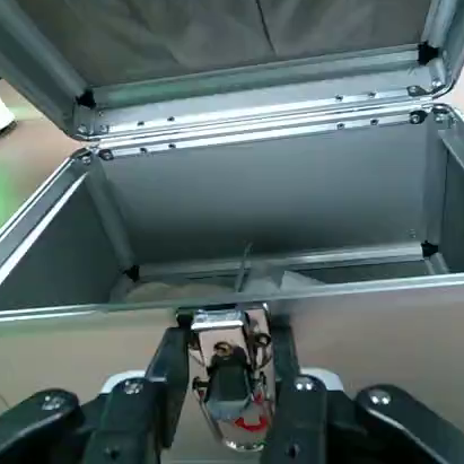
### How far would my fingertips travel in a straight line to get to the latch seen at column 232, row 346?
1.3cm.

